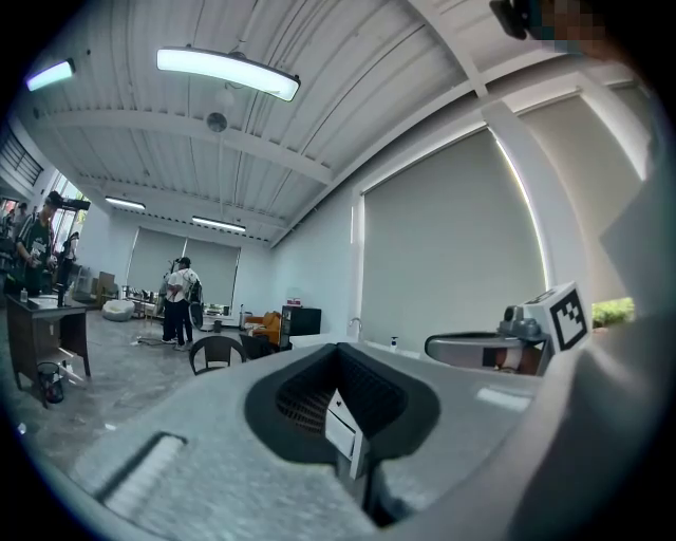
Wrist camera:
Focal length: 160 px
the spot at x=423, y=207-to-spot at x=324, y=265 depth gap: 91 cm
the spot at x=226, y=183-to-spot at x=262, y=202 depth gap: 63 cm
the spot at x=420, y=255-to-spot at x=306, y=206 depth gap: 142 cm
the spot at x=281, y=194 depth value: 267 cm
